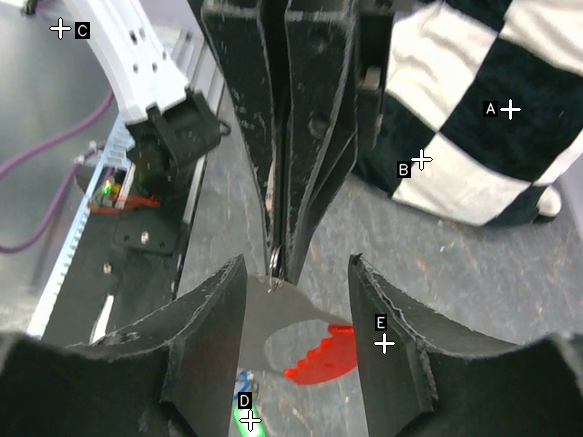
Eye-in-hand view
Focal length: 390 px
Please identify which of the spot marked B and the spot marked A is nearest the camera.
The spot marked A
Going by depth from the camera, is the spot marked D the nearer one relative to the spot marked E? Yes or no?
No
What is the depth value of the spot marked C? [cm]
59.3 cm
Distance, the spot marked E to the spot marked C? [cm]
69.8 cm
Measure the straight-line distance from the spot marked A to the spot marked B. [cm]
12.7 cm
